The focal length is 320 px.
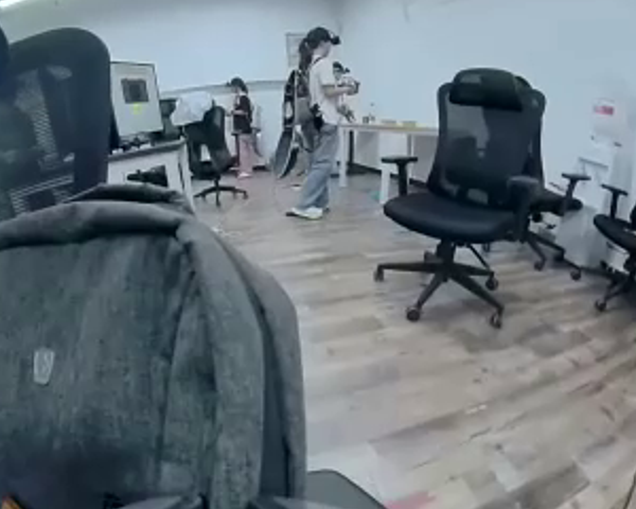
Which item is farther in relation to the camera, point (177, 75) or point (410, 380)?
point (177, 75)

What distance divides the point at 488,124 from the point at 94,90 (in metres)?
1.713

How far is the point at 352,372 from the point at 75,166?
1090mm

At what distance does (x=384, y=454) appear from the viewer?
815 mm

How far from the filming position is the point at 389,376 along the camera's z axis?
1.124m

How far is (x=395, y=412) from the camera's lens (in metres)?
0.967

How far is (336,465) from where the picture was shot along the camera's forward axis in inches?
30.48

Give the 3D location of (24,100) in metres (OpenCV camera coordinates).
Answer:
(-0.263, -0.173, 0.228)

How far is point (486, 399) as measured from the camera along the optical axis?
1.028 meters

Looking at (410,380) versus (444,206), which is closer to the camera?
(410,380)

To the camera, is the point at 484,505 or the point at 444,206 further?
the point at 444,206

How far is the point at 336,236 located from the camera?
2.471 meters

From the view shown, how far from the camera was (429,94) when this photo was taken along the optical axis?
12.166 feet

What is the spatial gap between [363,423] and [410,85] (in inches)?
161.68

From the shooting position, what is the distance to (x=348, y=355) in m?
1.228

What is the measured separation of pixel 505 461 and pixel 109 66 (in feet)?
3.981

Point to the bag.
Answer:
(75, 367)

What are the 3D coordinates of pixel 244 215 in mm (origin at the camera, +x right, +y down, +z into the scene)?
(-693, -397, 3127)
